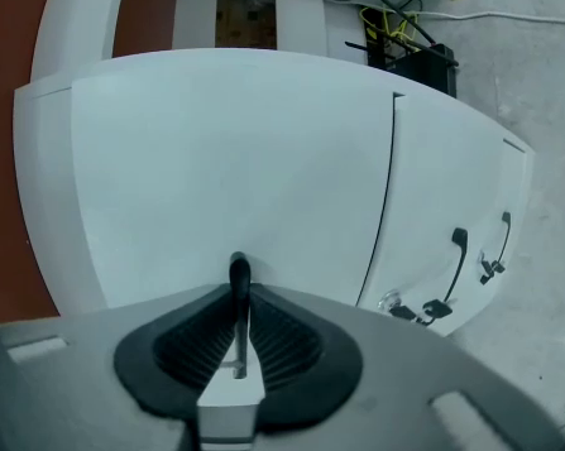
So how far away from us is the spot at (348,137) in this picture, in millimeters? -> 103 millimeters.
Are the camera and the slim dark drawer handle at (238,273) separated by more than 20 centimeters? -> Nope.
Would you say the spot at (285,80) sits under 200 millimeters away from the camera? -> Yep.
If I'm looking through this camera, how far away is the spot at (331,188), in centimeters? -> 11.0 centimeters.
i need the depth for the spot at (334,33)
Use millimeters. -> 456 millimeters.
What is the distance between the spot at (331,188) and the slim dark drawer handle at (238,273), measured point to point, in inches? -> 2.8 inches.
